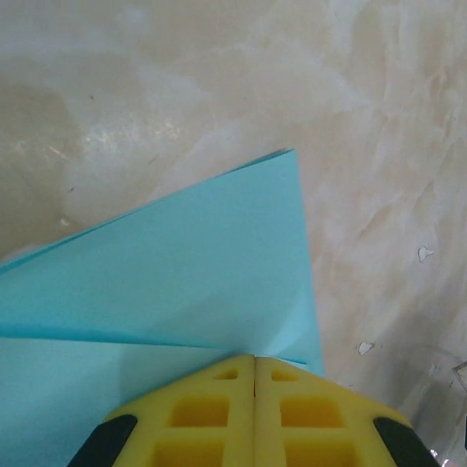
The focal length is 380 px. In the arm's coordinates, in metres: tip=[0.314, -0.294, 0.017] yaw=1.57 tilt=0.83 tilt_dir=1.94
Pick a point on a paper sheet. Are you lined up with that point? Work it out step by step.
Paper sheet: at (204, 268)
Where the gripper would land if lowered straight down: (246, 372)
Offset right in the picture ≈ -0.013 m
Offset up in the picture ≈ 0.029 m
Picture right, in the arm's axes = (cos(yaw), sin(yaw)) = (cos(1.57), sin(1.57)) = (0.001, 1.000)
Picture up, in the arm's axes = (-sin(yaw), cos(yaw)) = (-1.000, 0.001)
Move = offset right · picture right + offset up · picture up = -0.013 · (0.001, 1.000) + 0.029 · (-1.000, 0.001) = (-0.029, -0.013) m
Target = tip + move = (0.314, -0.294) + (-0.029, -0.013) = (0.285, -0.307) m
Distance to move = √((-0.029)² + (-0.013)²) = 0.032 m
Lined up (within 0.02 m)? 0.032 ≥ 0.02, so no
